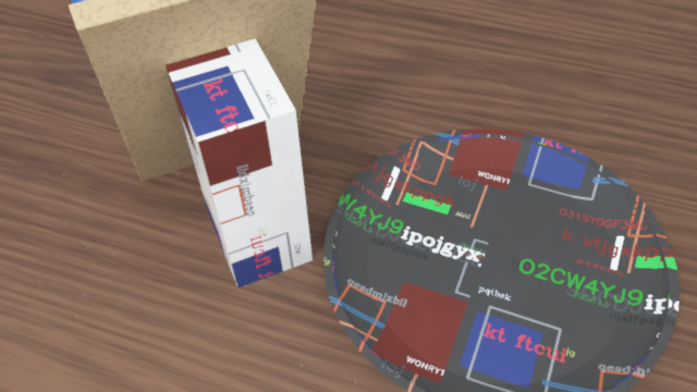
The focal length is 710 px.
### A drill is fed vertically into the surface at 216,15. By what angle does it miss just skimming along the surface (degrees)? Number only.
21

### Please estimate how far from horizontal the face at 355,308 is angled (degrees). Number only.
28

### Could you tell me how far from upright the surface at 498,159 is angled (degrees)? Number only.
67

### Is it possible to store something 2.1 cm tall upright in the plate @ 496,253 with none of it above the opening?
No.

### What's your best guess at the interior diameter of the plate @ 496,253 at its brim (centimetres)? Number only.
17.6

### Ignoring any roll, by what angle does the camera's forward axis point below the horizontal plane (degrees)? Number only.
51

